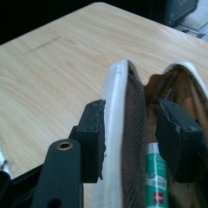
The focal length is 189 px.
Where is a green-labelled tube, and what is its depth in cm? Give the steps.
Position in the image: (156, 175)
Edge pixels: (146, 175), (166, 175)
Size in pixels = 166 - 146 = 20 px
Physical size ~ 2.1 cm
Distance = focal length * physical size / size in pixels = 189 * 2.1 / 20 = 19.8 cm
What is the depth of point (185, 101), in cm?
18.6
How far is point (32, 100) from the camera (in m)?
0.308
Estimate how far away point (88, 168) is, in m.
0.076
